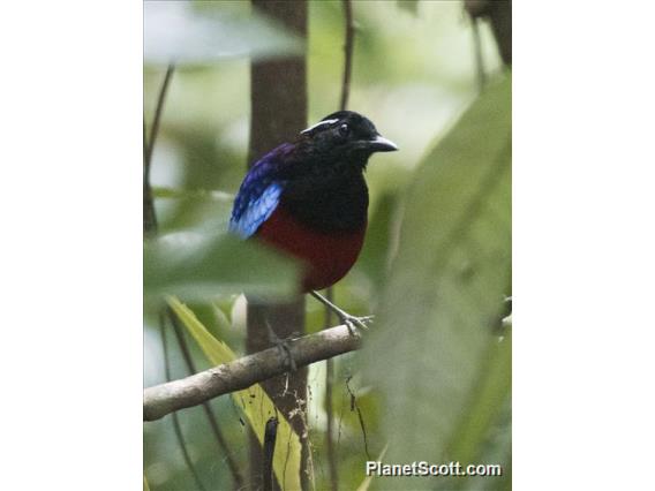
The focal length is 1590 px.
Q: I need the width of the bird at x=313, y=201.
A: Roughly 7.7 cm
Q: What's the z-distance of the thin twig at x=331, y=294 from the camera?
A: Roughly 96.8 cm
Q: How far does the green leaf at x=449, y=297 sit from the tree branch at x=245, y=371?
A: Roughly 18.9 cm
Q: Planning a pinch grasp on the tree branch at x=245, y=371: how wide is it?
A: Roughly 1.6 cm
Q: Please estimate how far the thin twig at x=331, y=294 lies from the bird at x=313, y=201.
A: Roughly 5.8 cm
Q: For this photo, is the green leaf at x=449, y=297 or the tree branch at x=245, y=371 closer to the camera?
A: The green leaf
